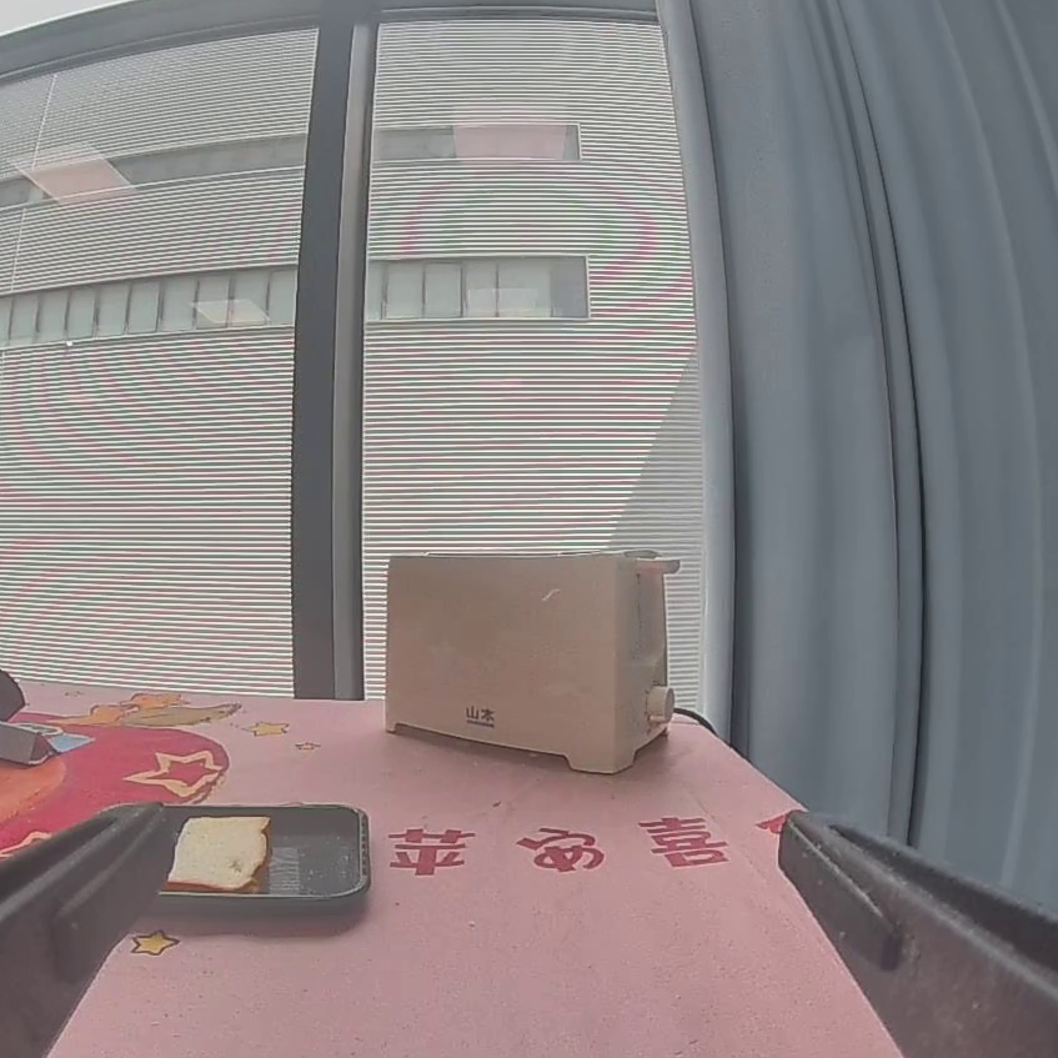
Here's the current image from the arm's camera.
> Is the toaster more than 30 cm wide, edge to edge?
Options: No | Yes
No
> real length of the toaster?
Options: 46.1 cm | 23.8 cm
23.8 cm
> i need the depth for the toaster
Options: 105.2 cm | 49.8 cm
49.8 cm
